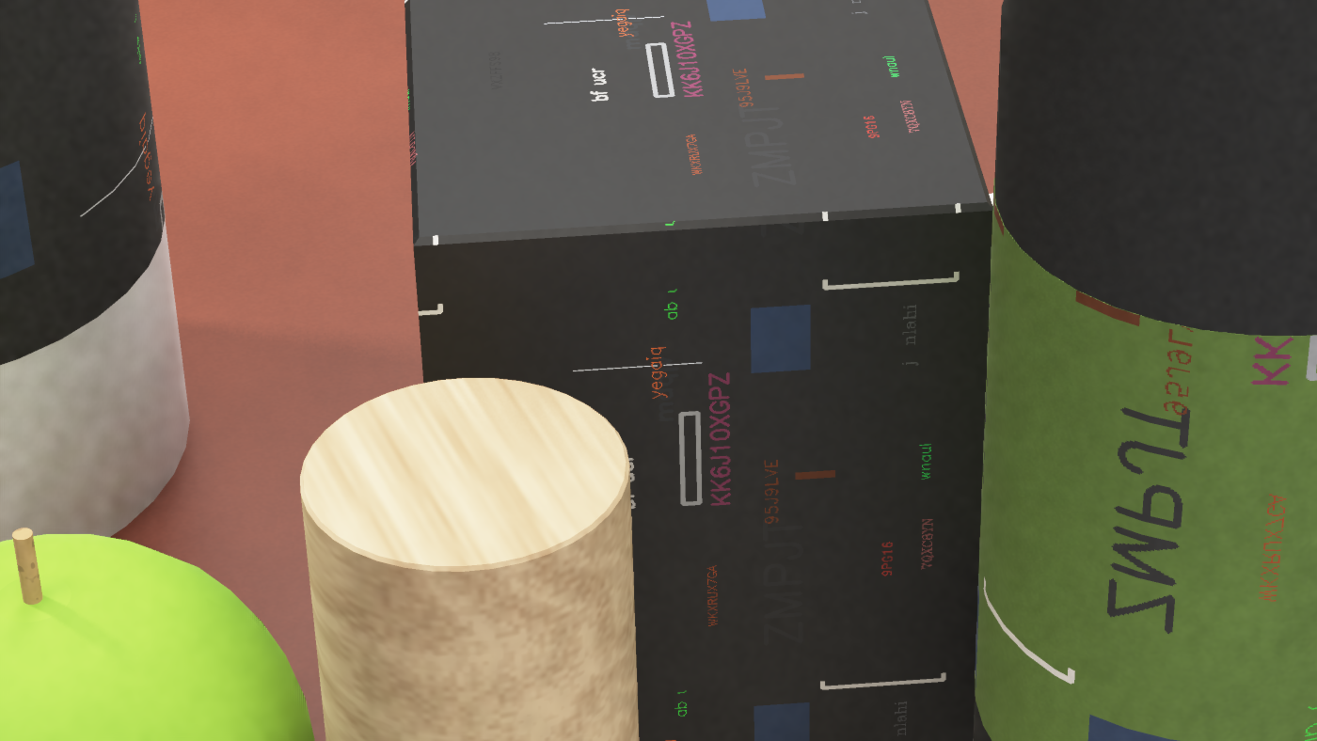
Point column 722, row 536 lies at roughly 45 cm from the camera.
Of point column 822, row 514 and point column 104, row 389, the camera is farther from point column 104, row 389.
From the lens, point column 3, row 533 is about 52 cm away.
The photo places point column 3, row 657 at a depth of 41 cm.
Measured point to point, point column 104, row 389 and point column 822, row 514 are 13 cm apart.
